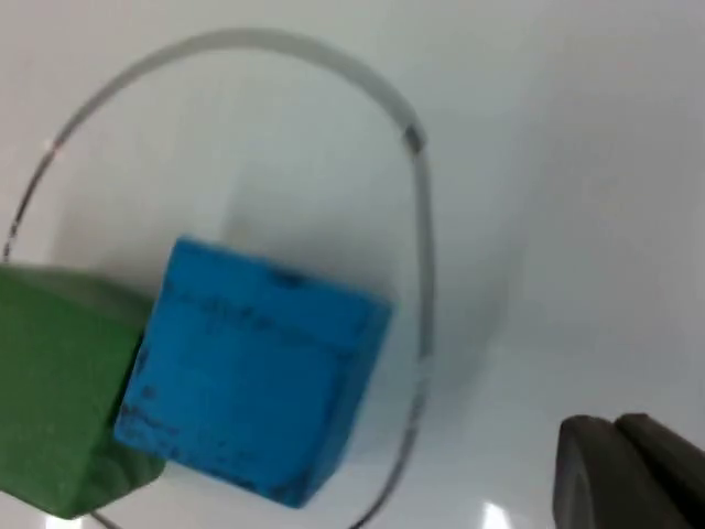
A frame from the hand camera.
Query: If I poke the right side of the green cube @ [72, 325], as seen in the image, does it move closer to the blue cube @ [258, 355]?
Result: No
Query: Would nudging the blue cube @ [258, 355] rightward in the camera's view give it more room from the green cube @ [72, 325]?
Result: Yes
